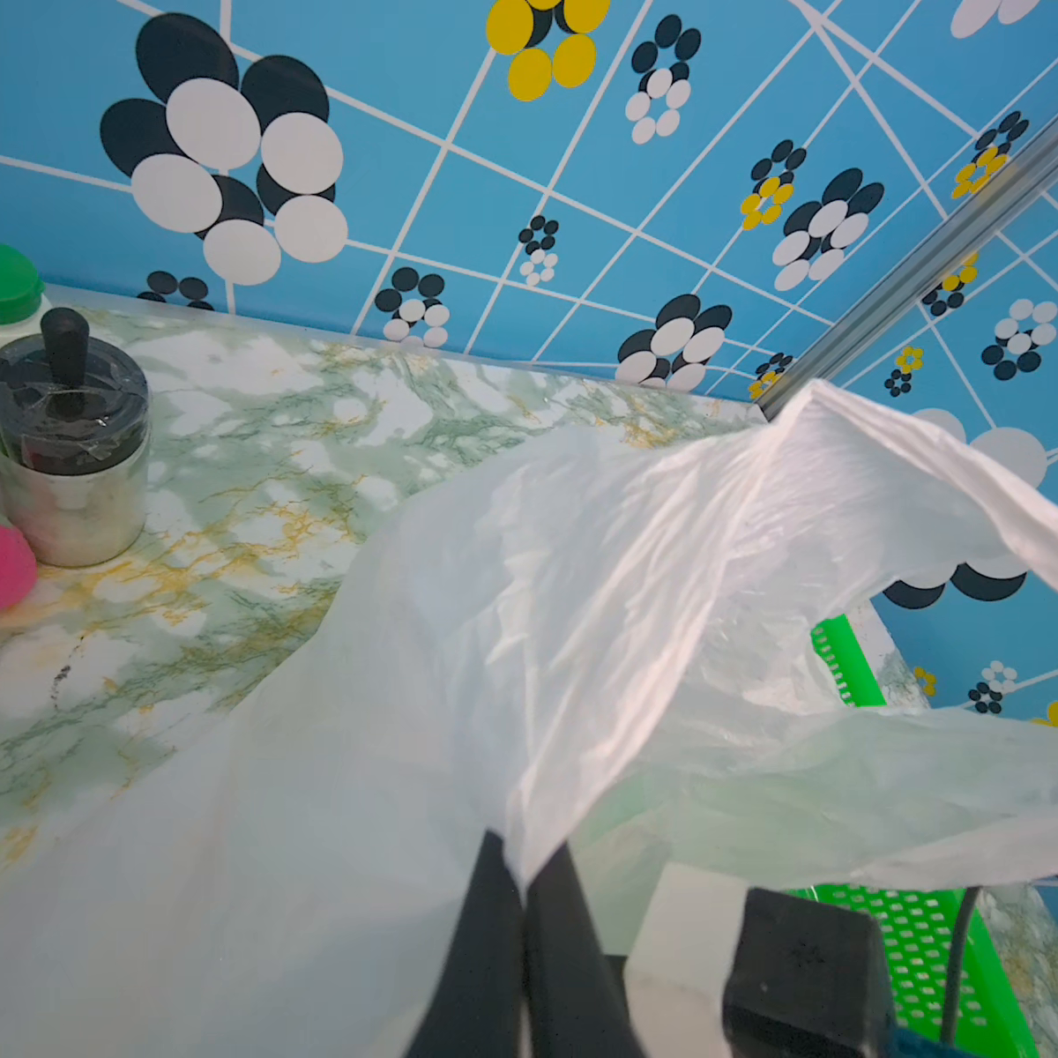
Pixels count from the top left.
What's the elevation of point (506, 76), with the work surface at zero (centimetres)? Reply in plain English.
Relative to the work surface, the height of point (506, 76) is 21.9 cm.

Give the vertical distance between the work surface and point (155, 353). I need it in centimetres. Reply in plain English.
Point (155, 353) is 0.0 cm above the work surface.

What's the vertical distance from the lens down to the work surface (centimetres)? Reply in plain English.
The lens's height over the work surface is 36.8 cm.

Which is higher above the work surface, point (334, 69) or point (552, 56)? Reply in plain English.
Of point (334, 69) and point (552, 56), point (552, 56) is higher.

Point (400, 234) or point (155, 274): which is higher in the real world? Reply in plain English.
Of point (400, 234) and point (155, 274), point (400, 234) is higher.

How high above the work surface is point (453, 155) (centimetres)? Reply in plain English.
Measured up from the work surface, point (453, 155) is at 15.6 cm.

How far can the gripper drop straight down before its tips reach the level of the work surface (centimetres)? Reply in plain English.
The fingertips are 27.5 cm off the work surface.

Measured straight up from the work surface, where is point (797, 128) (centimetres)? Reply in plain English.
Relative to the work surface, the height of point (797, 128) is 27.7 cm.

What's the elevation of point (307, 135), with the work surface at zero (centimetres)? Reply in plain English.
Relative to the work surface, the height of point (307, 135) is 13.6 cm.

